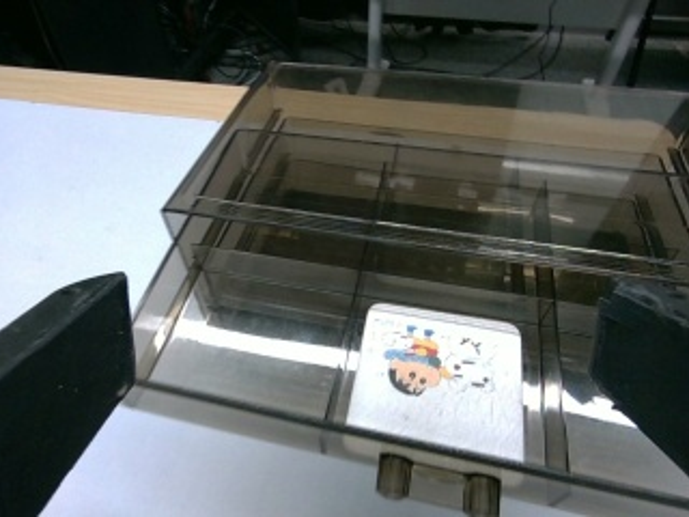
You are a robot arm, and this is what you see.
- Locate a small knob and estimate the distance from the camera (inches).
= (423,479), 5.4 in
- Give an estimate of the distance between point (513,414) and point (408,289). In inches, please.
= 2.4
